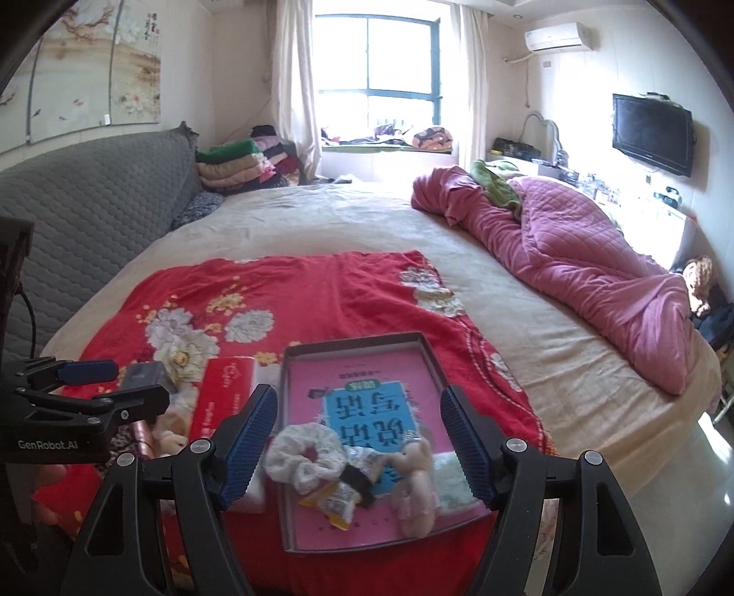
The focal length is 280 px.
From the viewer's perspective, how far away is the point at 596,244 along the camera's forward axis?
57.3 cm

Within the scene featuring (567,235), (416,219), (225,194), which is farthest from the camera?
(225,194)

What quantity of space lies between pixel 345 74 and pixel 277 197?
2508 mm

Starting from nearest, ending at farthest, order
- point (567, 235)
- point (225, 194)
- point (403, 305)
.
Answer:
1. point (403, 305)
2. point (567, 235)
3. point (225, 194)

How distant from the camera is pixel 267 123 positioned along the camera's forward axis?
2.207 meters

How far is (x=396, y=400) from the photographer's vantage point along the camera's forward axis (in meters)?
0.380

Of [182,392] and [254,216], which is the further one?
[254,216]

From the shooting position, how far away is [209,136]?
6.719 ft

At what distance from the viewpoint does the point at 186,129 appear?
54.96 inches

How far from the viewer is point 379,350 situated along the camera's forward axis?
454 mm

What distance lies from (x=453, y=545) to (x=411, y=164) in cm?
311.6

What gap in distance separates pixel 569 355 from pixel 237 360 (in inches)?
22.23

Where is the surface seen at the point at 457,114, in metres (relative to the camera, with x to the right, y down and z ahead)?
(1.060, -2.206, 2.442)

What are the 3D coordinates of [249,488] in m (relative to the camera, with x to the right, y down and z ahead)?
(-0.106, 0.166, 0.216)

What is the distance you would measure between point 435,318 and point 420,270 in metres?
0.227

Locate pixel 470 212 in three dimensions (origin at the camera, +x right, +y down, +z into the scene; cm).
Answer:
(38.8, -36.3, 91.2)

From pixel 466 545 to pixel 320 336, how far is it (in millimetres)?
403

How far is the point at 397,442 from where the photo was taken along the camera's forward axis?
0.326m

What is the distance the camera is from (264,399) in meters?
0.104

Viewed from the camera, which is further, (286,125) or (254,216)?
(286,125)

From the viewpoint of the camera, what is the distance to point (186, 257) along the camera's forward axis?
2.733 feet

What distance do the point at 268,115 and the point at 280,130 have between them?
0.851 feet
